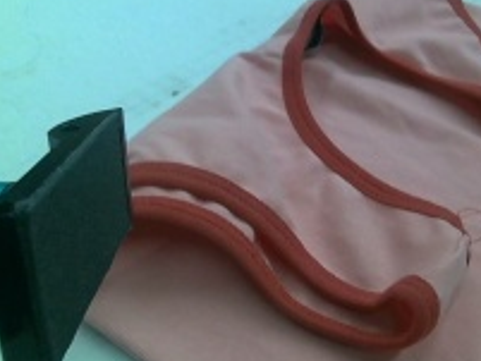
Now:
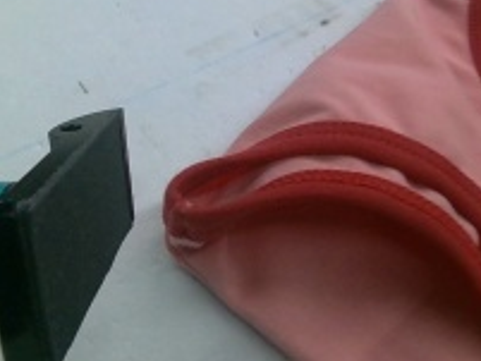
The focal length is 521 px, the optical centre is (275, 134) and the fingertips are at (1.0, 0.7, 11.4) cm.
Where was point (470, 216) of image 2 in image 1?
[248, 220]
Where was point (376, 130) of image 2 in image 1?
[169, 165]
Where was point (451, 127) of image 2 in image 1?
[237, 157]
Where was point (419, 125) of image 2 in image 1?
[209, 158]
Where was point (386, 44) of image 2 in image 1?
[203, 103]
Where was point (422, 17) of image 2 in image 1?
[247, 78]
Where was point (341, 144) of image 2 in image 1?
[146, 181]
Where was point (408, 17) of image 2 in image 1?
[226, 81]
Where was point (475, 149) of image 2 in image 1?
[257, 171]
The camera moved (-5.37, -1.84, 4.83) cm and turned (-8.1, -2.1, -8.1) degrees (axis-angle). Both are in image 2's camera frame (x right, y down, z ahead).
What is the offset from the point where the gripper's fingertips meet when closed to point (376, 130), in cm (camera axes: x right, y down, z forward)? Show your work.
Match in image 1: (169, 165)
Lens distortion: small
Without the rotation = (169, 165) rotated by (8.1, 2.1, 8.1) degrees = (190, 78)
Shift in x = 190 - 376 = -186 px
Pixels from centre = 190 - 275 = -85 px
Depth = (focal length * move right - pixels from centre * move ahead) / shift = (521 * (-5.37) - (-85) * 4.83) / (-186) = (-2797.77 - (-410.55)) / (-186) = -2387.22 / (-186) = 12.8 cm
Right of the camera = (x - centre x) * depth / focal length = (376 - 275) * 12.8 / 521 = 2.5 cm
Down from the camera = (y - centre y) * depth / focal length = (130 - 134) * 12.8 / 521 = -0.1 cm
Offset = (right, down, depth) - fingertips = (2.5, -0.1, 12.8) - (1.0, 0.7, 11.4) = (1.5, -0.8, 1.4) cm
Would closing now pinch that exact spot? no
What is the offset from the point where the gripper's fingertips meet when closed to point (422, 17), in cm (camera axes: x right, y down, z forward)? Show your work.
Match in image 1: (247, 78)
Lens distortion: small
Without the rotation = (247, 78) rotated by (8.1, 2.1, 8.1) degrees = (279, 0)
Shift in x = 279 - 422 = -143 px
Pixels from centre = 279 - 275 = 4 px
Depth = (focal length * move right - pixels from centre * move ahead) / shift = (521 * (-5.37) - 4 * 4.83) / (-143) = (-2797.77 - 19.32) / (-143) = -2817.09 / (-143) = 19.7 cm
Right of the camera = (x - centre x) * depth / focal length = (422 - 275) * 19.7 / 521 = 5.6 cm
Down from the camera = (y - centre y) * depth / focal length = (17 - 134) * 19.7 / 521 = -4.4 cm
Offset = (right, down, depth) - fingertips = (5.6, -4.4, 19.7) - (1.0, 0.7, 11.4) = (4.6, -5.1, 8.3) cm
Would closing now pinch that exact spot? no
